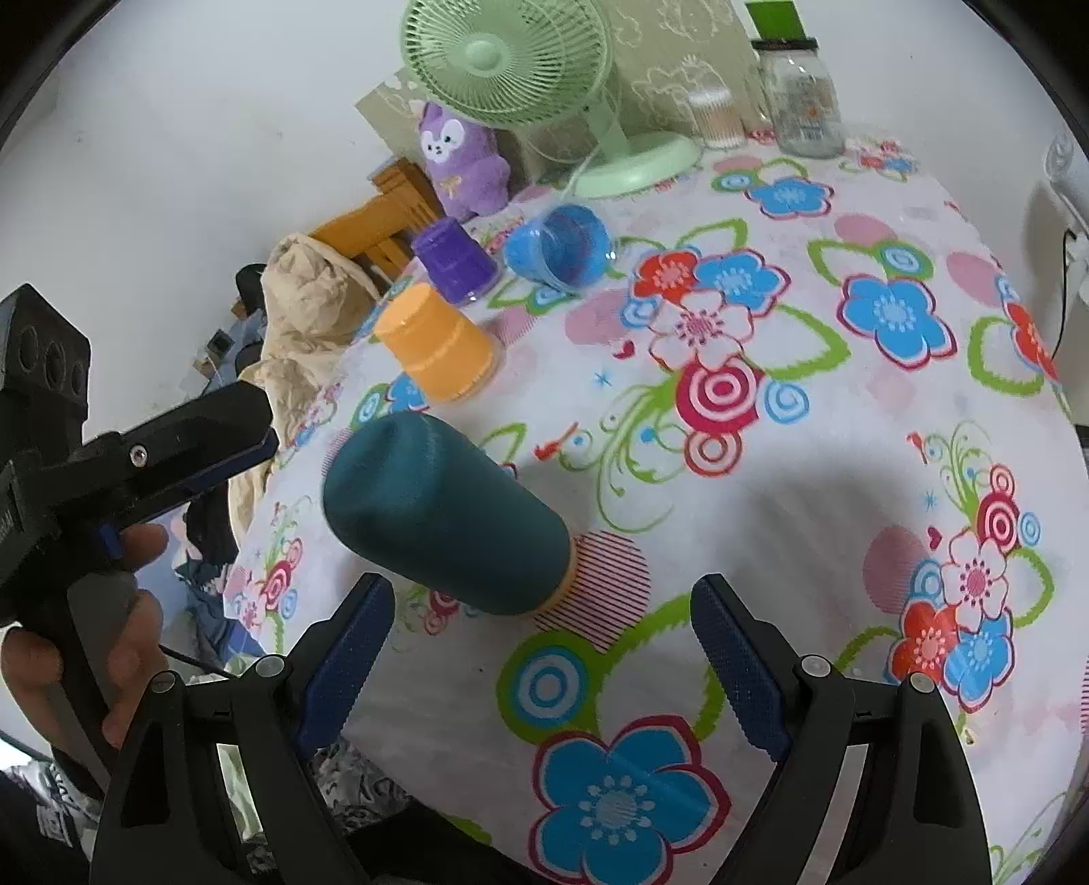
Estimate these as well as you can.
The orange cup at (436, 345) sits 276 mm from the camera.
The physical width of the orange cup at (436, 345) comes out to 58 mm.
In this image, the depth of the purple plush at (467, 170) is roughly 482 mm.
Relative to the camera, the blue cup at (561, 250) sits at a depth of 329 mm.
